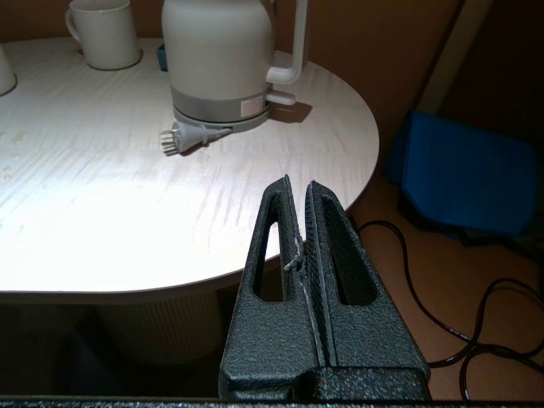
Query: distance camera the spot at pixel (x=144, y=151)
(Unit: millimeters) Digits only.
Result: 447
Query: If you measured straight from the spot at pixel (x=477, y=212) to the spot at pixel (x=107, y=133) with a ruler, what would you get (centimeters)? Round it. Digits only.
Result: 70
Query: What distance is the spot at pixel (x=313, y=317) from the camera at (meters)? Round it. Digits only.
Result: 0.08
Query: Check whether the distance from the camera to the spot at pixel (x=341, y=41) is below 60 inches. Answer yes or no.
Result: yes
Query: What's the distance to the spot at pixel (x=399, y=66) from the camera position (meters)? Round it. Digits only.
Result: 0.81
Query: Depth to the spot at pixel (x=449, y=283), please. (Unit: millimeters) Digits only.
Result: 690
